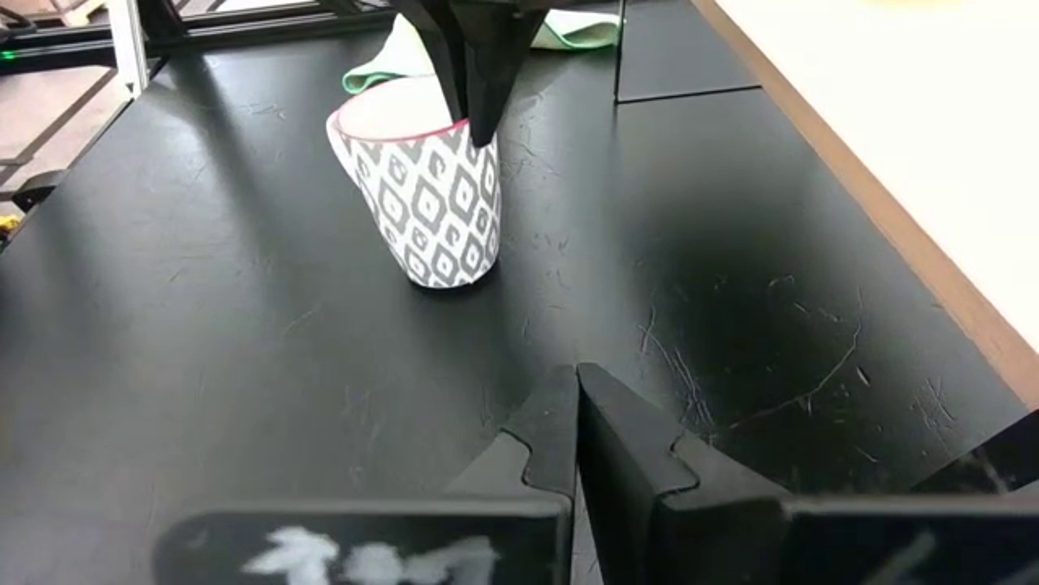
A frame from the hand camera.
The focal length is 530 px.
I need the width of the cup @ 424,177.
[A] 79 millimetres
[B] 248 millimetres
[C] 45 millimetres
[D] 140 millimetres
[A]
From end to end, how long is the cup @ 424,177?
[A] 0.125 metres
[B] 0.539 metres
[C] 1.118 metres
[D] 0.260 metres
[A]
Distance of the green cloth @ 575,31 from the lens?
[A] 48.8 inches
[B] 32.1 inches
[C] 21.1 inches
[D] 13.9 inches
[C]
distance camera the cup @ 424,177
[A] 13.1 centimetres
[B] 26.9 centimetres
[B]
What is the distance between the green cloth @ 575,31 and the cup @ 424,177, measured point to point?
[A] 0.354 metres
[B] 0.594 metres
[A]
